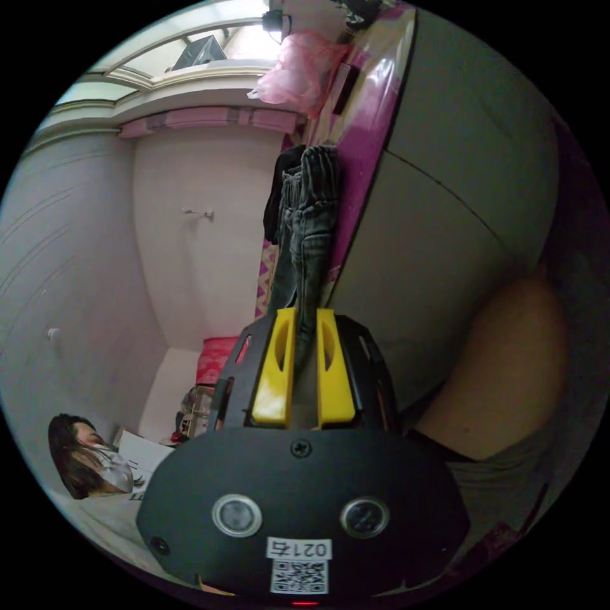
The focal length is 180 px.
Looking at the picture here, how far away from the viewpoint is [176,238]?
2.026 m

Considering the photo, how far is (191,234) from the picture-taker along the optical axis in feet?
6.678

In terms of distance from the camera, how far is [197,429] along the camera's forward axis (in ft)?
8.047

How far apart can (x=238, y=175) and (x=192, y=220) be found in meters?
0.842

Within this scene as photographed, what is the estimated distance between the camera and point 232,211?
77.03 inches

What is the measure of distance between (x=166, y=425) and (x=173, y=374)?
1115mm

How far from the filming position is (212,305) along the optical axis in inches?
113.79

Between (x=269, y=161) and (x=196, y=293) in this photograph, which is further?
(x=196, y=293)

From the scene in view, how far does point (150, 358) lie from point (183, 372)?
30.47 inches

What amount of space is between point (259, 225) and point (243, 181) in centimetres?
59.5

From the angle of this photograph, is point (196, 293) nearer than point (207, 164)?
No

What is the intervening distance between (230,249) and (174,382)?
2.933 meters

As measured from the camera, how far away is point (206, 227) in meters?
2.024

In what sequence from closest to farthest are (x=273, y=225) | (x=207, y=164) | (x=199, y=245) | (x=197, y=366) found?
(x=273, y=225), (x=207, y=164), (x=199, y=245), (x=197, y=366)

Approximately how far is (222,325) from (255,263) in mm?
1515

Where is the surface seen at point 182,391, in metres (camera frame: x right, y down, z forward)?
(-2.491, 1.628, 2.852)

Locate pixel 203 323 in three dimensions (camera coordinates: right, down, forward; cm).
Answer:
(-201.2, 26.9, 313.6)

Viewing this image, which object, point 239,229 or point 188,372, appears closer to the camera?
point 239,229

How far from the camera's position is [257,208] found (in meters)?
1.976

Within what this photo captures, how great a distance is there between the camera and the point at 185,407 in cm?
259.8

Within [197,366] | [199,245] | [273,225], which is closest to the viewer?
[273,225]

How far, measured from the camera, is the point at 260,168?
5.464ft

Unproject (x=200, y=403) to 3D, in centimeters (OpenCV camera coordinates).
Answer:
(-204.5, 178.5, 282.1)
